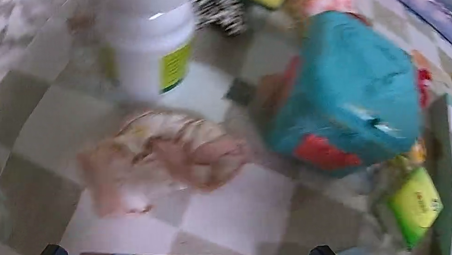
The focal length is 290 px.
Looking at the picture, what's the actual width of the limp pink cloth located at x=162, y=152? 49 mm.
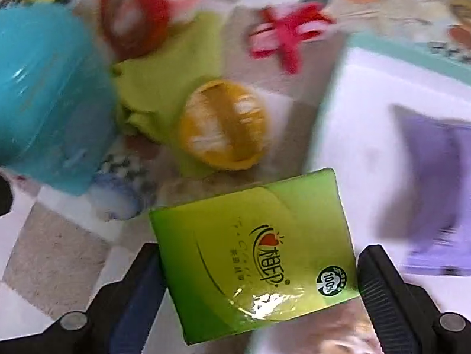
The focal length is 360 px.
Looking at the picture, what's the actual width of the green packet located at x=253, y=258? 61 mm.
